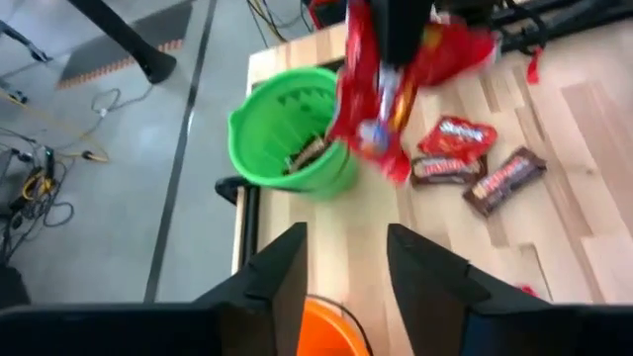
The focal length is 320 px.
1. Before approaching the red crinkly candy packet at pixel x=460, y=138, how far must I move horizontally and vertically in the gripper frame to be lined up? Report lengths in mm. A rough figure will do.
You'd move 177 millimeters right and 38 millimeters down.
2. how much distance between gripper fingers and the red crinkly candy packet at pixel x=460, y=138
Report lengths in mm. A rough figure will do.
I'd put it at 372 millimeters.
